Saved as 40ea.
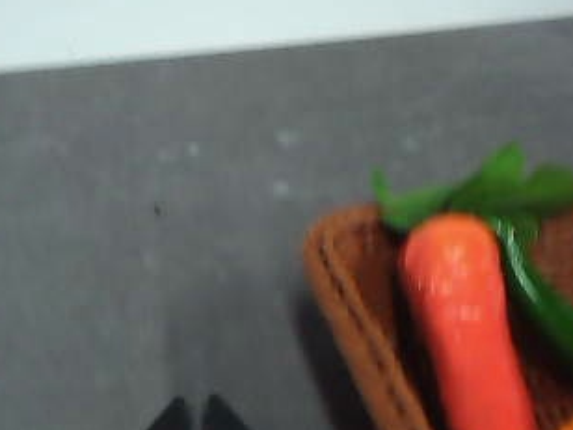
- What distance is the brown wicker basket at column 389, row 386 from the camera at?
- around 26.9 cm
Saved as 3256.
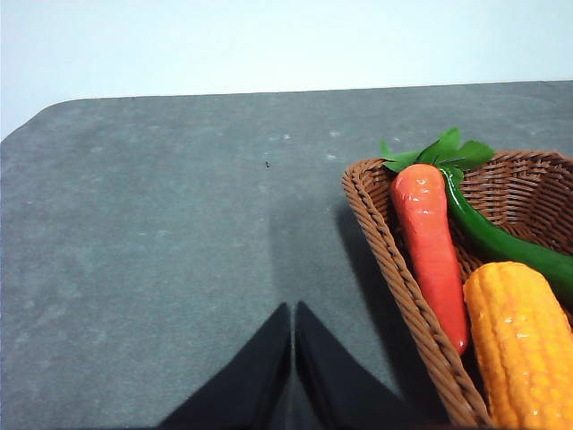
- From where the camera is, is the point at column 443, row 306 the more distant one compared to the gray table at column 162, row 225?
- no
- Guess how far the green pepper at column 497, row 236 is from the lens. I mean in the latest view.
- around 29.4 cm
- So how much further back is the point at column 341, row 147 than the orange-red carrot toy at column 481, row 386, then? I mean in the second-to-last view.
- around 27.7 cm
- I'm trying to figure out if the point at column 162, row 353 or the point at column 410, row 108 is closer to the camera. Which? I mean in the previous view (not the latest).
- the point at column 162, row 353
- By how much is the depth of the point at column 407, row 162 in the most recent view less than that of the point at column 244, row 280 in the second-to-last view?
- 11.3 cm
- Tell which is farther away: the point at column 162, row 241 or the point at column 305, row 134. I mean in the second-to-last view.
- the point at column 305, row 134
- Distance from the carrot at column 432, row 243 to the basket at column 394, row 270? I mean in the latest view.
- around 6.2 cm
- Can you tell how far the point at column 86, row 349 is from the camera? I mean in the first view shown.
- around 38.6 cm
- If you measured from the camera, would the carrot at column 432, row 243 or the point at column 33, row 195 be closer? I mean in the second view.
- the carrot at column 432, row 243
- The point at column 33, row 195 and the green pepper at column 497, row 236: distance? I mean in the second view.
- around 43.4 cm
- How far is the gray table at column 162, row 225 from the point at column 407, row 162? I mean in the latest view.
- around 22.3 cm
